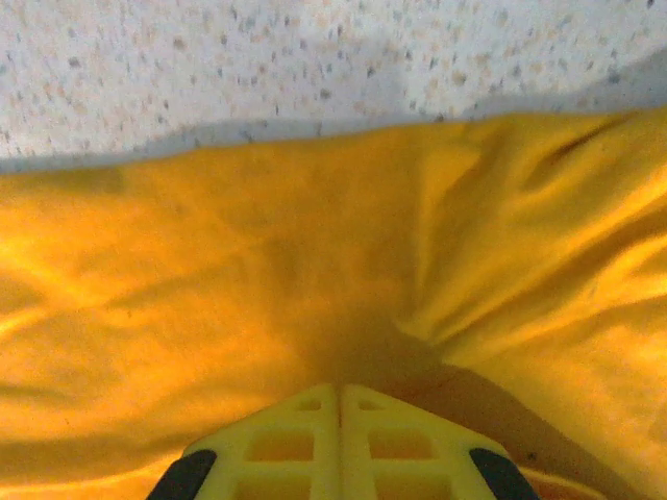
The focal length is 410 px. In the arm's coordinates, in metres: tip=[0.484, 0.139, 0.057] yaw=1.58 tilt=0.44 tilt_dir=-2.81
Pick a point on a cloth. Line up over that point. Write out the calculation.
Cloth: pixel (466, 270)
Spot straight below the gripper: (356, 362)
Gap right in the image ≈ 0.033 m
Gap up in the image ≈ 0.029 m
Image right, in the arm's axes = (cos(yaw), sin(yaw)) = (cos(1.58), sin(1.58)) = (-0.009, 1.000)
Image up, in the arm's axes = (-sin(yaw), cos(yaw)) = (-1.000, -0.009)
Move = gap right × image right + gap up × image up = 0.033 × (-0.009, 1.000) + 0.029 × (-1.000, -0.009) = (-0.029, 0.033) m
Target = tip + move = (0.484, 0.139) + (-0.029, 0.033) = (0.455, 0.172) m
Distance to move = √((-0.029)² + 0.033²) = 0.044 m
Lined up before moving (within 0.02 m)? 0.044 ≥ 0.02, so no
